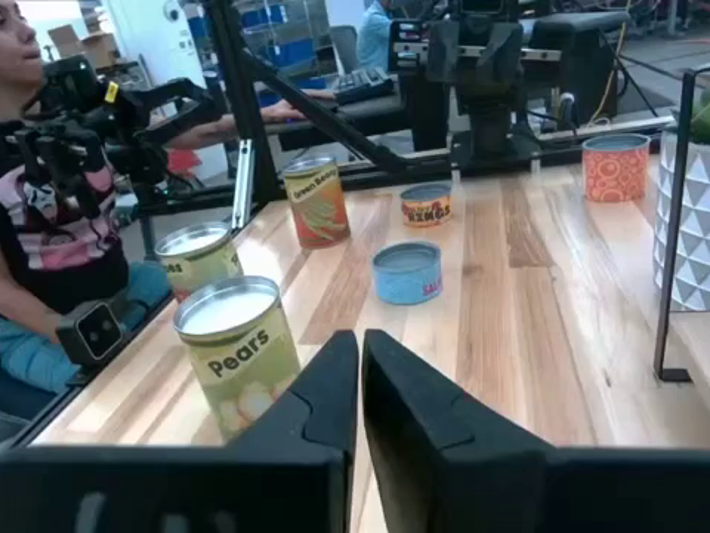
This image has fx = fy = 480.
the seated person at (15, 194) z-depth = 633 millimeters
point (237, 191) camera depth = 753 millimeters
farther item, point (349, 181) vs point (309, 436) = point (349, 181)
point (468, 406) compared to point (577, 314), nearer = point (468, 406)
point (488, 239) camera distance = 524 millimeters
